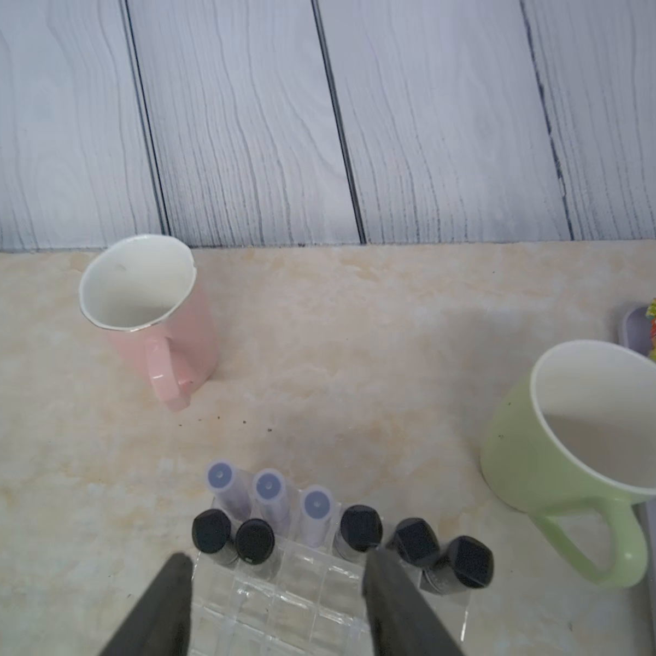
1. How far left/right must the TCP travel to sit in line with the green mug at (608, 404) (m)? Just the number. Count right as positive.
+0.204
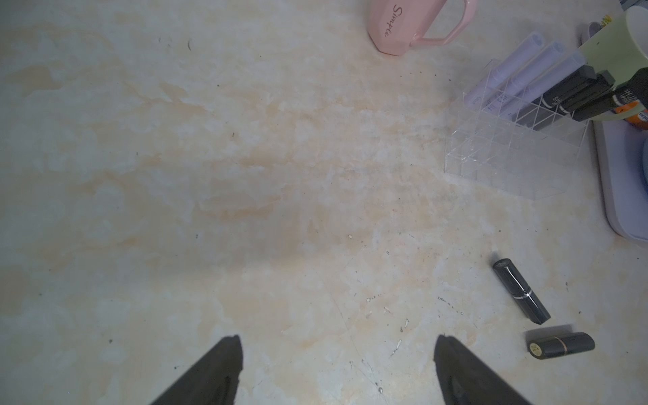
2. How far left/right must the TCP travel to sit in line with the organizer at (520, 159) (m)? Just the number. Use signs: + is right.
+0.266
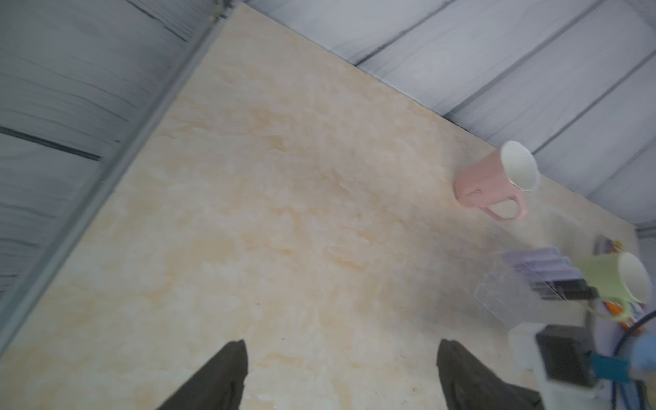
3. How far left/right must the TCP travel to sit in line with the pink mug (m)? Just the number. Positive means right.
+0.262
